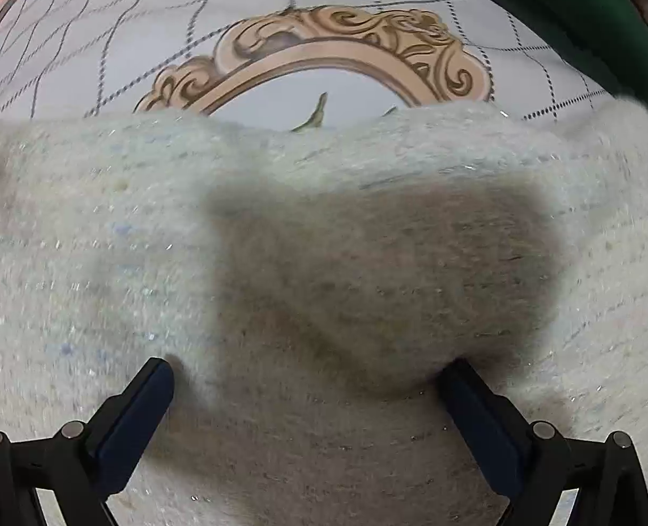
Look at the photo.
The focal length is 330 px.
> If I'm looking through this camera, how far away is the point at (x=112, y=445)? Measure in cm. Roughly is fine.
approx. 6 cm
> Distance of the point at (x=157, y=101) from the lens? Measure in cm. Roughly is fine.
approx. 13 cm
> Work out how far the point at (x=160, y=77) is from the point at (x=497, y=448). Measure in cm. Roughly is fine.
approx. 21 cm
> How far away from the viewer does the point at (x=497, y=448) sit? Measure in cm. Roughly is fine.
approx. 7 cm
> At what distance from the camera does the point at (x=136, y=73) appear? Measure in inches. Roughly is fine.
approx. 5 in
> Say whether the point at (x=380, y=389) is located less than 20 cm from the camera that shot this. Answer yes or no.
yes
